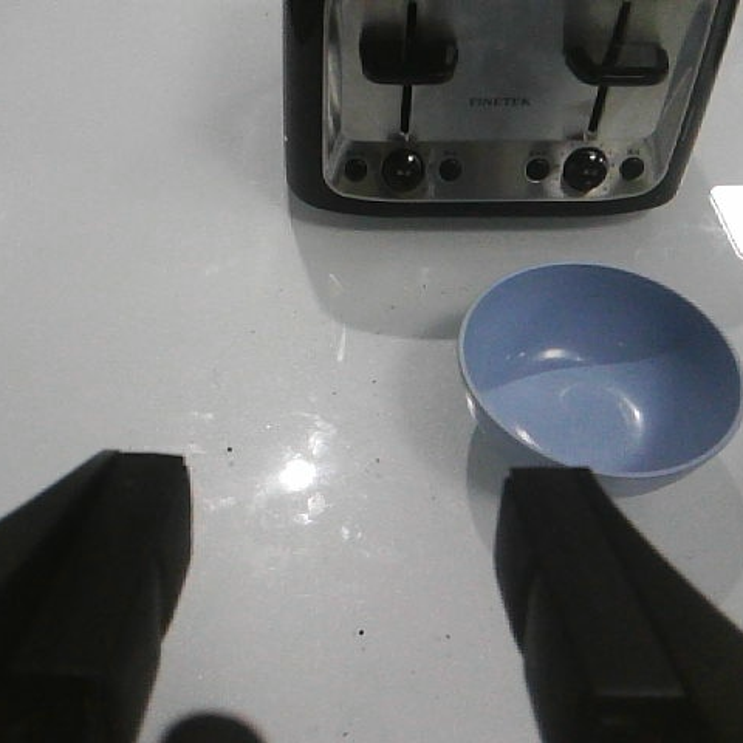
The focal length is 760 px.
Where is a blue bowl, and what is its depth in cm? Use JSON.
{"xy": [593, 367], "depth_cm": 42.5}
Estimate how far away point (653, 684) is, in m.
0.072
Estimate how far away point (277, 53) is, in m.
0.673
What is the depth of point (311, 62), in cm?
43.3
